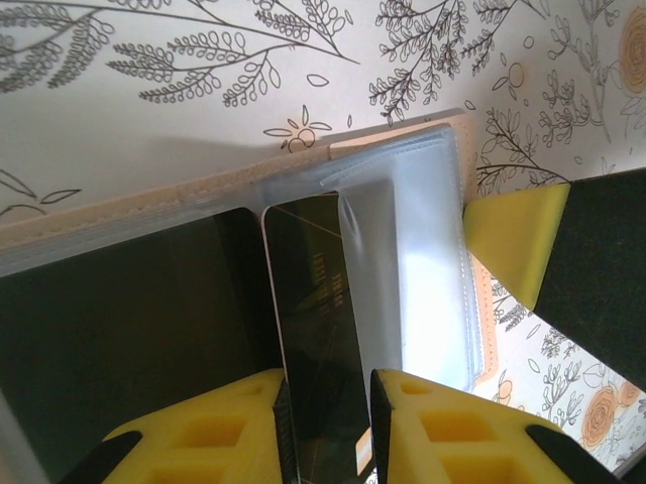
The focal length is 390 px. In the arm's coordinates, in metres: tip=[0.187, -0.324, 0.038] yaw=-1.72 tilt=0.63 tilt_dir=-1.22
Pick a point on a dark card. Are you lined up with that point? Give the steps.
Dark card: pixel (318, 323)
Where the gripper would land if lowered vertically: (331, 384)
Error right in the image ~ -0.001 m
Error up in the image ~ 0.016 m
Image right, in the arm's axes = (cos(yaw), sin(yaw)) = (cos(-1.72), sin(-1.72)) = (-0.149, -0.989)
Image up, in the arm's axes = (-sin(yaw), cos(yaw)) = (0.989, -0.149)
Move = error right * image right + error up * image up = -0.001 * (-0.149, -0.989) + 0.016 * (0.989, -0.149) = (0.016, -0.001) m
Goal = tip + move = (0.187, -0.324) + (0.016, -0.001) = (0.203, -0.325) m
Length of the move = sqrt(0.016**2 + (-0.001)**2) = 0.016 m
Lined up (within 0.02 m)? 0.016 < 0.02, so yes
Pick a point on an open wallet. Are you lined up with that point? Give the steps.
Open wallet: pixel (414, 272)
Where the gripper would land if lowered vertically: (331, 384)
Error right in the image ~ 0.045 m
Error up in the image ~ 0.018 m
Image right, in the arm's axes = (cos(yaw), sin(yaw)) = (cos(-1.72), sin(-1.72)) = (-0.149, -0.989)
Image up, in the arm's axes = (-sin(yaw), cos(yaw)) = (0.989, -0.149)
Move = error right * image right + error up * image up = 0.045 * (-0.149, -0.989) + 0.018 * (0.989, -0.149) = (0.011, -0.047) m
Goal = tip + move = (0.187, -0.324) + (0.011, -0.047) = (0.198, -0.371) m
Length of the move = sqrt(0.011**2 + (-0.047)**2) = 0.048 m
Lined up (within 0.02 m)? 0.048 >= 0.02, so no
